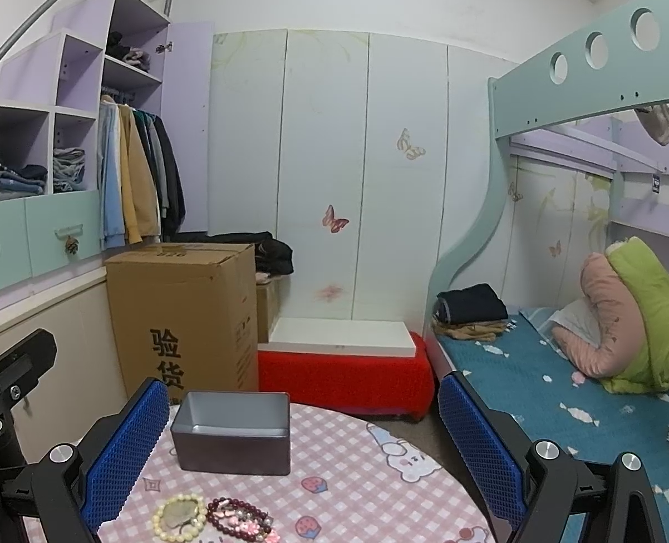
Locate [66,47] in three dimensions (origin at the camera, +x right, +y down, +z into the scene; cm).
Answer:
(-92.4, -83.4, 74.8)

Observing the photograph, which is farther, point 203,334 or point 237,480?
point 203,334

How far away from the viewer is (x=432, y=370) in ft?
5.021

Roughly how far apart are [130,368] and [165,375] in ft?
0.506

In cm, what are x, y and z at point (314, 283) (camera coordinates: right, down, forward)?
(-10.2, 6.0, 172.5)

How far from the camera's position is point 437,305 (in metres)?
1.638

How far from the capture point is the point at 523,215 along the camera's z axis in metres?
1.604

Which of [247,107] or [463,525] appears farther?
[247,107]

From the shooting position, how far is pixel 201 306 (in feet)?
3.181

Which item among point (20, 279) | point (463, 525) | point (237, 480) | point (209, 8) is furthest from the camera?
point (209, 8)

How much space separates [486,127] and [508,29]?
2.195ft

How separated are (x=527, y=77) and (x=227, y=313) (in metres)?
1.453

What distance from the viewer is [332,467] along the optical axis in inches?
15.56

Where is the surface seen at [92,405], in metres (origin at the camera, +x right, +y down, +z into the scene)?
(-0.798, 0.446, 0.873)

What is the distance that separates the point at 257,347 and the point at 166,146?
1011mm

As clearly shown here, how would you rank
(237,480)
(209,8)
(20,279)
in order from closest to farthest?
(237,480) < (20,279) < (209,8)

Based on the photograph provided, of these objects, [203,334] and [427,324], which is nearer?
[203,334]

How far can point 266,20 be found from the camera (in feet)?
4.597

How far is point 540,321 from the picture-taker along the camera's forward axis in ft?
5.114

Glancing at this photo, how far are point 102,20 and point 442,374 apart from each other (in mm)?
2038

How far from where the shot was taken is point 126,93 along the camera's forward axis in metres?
1.349

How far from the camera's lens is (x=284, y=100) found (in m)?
1.512

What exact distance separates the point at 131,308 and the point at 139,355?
0.578 feet
